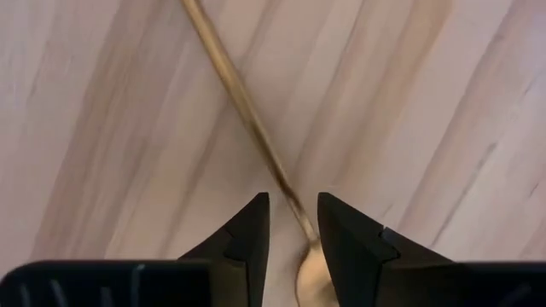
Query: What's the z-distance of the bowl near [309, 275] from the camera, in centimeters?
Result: Approx. 13.2 centimeters
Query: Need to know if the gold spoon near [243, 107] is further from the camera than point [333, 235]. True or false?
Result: True
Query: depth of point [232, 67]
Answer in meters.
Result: Approx. 0.117 meters
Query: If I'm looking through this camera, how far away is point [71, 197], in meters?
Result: Approx. 0.119 meters
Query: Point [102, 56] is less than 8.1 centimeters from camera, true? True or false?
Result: False
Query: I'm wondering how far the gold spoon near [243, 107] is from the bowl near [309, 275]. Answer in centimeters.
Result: Approx. 8.5 centimeters
